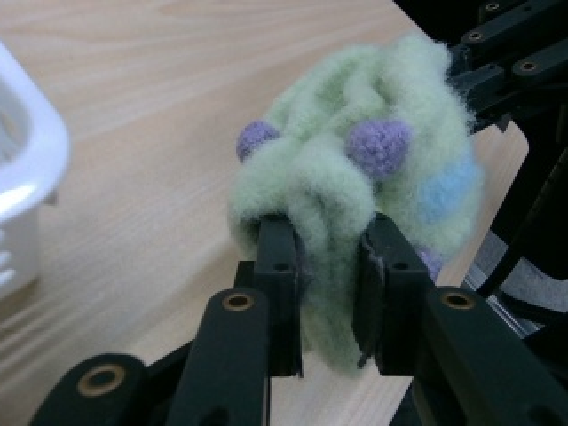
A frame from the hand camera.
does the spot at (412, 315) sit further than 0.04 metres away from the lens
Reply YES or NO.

YES

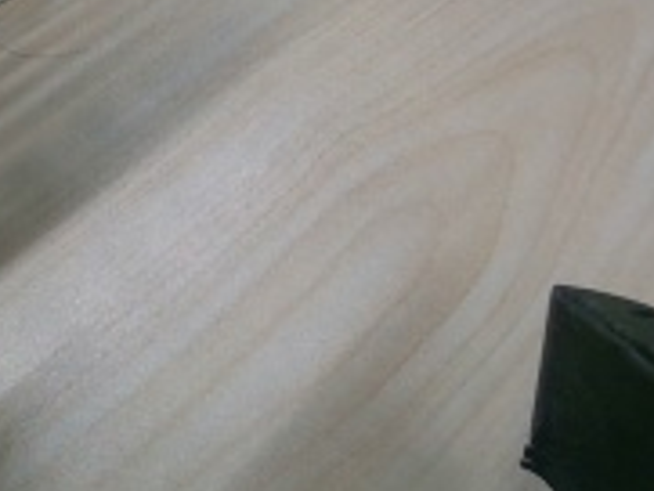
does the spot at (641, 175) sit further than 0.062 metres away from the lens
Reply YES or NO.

YES

